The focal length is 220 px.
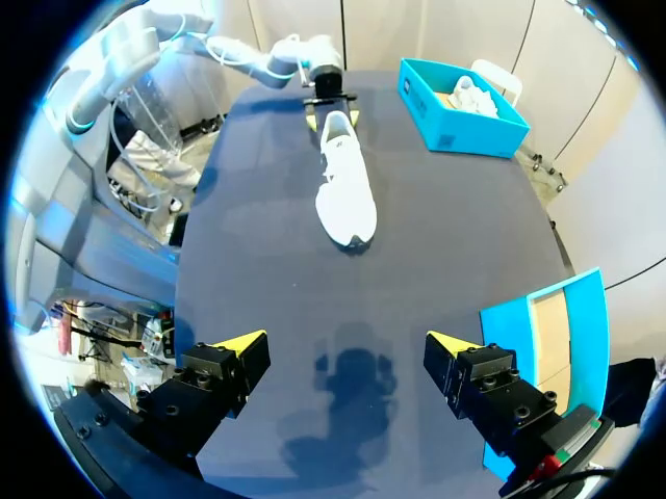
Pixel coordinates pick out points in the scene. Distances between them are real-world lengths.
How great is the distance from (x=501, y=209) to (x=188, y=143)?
2.799 m

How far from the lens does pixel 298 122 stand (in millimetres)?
560

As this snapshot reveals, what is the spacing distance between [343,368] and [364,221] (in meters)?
0.252

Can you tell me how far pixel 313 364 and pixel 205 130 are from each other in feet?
8.483

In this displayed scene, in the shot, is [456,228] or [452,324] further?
[456,228]

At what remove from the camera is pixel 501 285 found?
0.372 meters

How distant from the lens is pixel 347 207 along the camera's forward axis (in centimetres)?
35.9

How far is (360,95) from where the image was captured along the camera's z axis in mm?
610

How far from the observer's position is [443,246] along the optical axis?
407mm

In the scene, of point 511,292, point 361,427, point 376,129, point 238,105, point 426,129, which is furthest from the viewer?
point 238,105

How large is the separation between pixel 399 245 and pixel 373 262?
0.061 m

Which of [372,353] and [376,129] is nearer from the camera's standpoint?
[372,353]

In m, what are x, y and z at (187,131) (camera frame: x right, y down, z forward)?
(-1.919, -1.491, 1.785)

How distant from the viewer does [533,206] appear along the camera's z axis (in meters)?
0.438

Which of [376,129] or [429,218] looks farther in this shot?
[376,129]

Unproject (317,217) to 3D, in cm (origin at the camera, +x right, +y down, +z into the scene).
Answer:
(-6.0, -7.7, 43.7)

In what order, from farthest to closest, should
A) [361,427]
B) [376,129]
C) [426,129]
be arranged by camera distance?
[376,129], [426,129], [361,427]

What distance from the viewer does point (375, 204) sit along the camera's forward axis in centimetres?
44.5

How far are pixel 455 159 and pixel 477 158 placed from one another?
0.265 feet

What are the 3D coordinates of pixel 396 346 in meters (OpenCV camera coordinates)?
(0.084, 0.156, 0.346)

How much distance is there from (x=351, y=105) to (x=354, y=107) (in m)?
0.010

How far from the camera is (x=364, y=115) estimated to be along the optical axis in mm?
558

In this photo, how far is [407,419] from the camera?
0.296 meters
